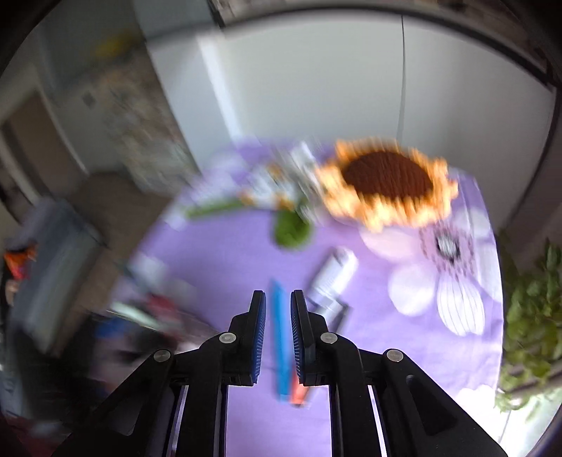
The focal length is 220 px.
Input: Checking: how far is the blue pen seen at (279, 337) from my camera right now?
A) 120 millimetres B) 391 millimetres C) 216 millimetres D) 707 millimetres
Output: C
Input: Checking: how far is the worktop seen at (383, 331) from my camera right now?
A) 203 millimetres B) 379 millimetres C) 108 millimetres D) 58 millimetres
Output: A
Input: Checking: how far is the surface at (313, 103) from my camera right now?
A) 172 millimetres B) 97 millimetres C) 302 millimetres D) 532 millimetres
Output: D
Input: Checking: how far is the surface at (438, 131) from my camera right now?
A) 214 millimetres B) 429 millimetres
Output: B
